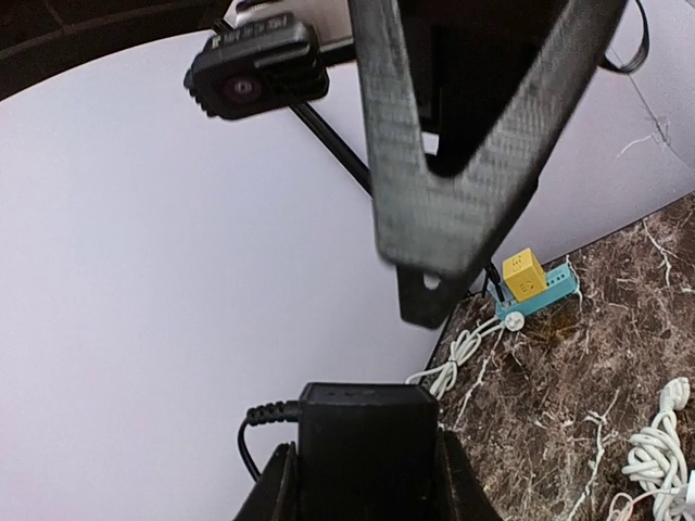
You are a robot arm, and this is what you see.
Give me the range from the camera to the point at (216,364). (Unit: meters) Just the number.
0.534
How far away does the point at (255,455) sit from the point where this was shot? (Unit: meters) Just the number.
0.508
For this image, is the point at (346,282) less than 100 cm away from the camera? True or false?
True
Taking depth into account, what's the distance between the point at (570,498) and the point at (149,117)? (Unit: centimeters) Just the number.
86.7
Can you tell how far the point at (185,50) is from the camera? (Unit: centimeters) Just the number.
72.5
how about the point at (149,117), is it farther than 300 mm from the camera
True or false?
True
